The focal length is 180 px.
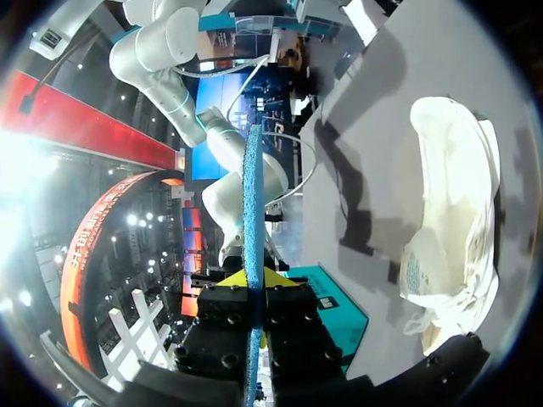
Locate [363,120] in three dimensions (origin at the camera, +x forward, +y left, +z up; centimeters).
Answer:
(33.7, -22.8, 18.6)

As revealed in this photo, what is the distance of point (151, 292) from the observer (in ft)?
16.92

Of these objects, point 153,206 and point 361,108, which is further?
point 153,206

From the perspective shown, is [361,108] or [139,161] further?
[139,161]

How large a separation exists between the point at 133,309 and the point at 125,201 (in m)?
3.56

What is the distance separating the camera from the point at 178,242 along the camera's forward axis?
7.12 m

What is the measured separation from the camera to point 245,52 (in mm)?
3955

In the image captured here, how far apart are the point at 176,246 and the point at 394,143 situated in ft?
27.08

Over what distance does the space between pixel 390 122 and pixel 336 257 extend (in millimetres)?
412

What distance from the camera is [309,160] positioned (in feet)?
2.53

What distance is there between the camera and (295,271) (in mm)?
599

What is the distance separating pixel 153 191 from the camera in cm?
585.8

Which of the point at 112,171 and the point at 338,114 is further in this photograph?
the point at 112,171

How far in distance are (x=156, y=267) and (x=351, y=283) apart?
7389 millimetres

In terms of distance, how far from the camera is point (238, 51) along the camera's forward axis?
12.920 ft

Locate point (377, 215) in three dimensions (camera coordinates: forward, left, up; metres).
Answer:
(0.315, -0.233, -0.029)

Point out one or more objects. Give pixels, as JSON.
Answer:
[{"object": "shoe", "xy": [453, 246]}]

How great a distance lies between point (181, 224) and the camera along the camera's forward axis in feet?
23.31
